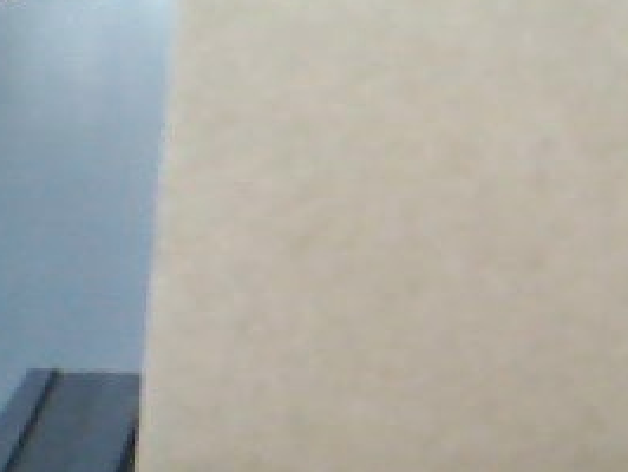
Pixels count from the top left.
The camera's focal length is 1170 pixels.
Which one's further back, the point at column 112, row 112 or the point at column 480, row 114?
point at column 112, row 112
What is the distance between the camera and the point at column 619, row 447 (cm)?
8.3
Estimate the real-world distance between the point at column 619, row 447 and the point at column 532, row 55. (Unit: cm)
2.8
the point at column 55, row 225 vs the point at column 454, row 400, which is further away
point at column 55, row 225
